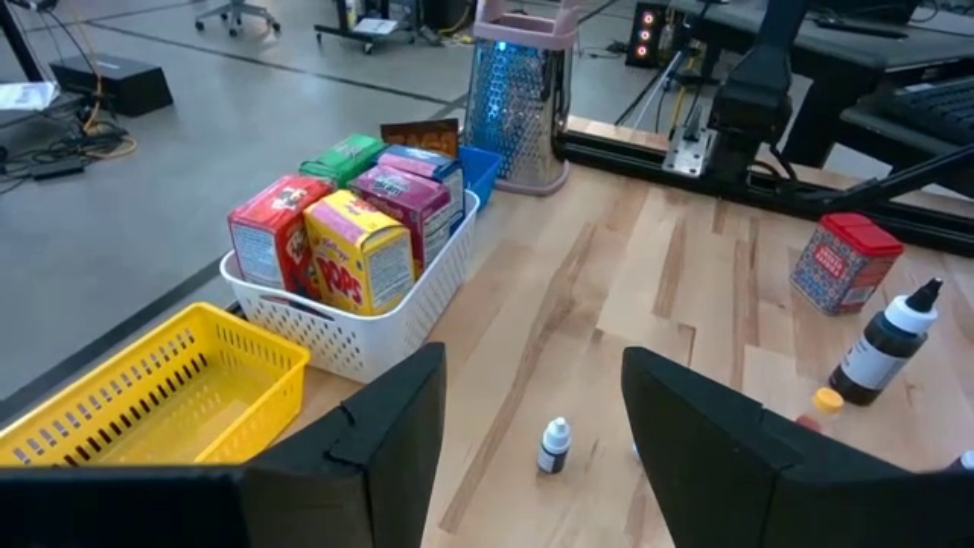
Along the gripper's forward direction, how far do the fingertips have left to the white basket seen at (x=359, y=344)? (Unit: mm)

About 213 mm.

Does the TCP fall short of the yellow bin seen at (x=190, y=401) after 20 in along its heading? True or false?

False

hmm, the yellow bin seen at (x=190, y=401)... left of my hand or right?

Left for the yellow bin seen at (x=190, y=401).

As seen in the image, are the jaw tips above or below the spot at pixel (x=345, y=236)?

In the image, the jaw tips are below the spot at pixel (x=345, y=236).

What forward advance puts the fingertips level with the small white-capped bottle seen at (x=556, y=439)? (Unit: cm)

Close to 17.1 cm.

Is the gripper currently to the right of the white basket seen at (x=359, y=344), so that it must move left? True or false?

True

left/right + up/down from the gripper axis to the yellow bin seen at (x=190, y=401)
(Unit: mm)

The in-plane displacement from the gripper axis to the yellow bin seen at (x=190, y=401) amounts to 235 mm to the left and 155 mm down.

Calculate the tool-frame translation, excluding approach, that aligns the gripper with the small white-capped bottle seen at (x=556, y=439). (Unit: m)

It's 0.032 m to the right and 0.153 m down in the gripper's frame.

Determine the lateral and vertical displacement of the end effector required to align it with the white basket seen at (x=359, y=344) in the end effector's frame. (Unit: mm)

The in-plane displacement from the gripper axis to the white basket seen at (x=359, y=344) amounts to 103 mm to the left and 106 mm down.

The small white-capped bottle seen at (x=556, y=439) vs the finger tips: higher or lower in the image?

The small white-capped bottle seen at (x=556, y=439) is lower in the image.

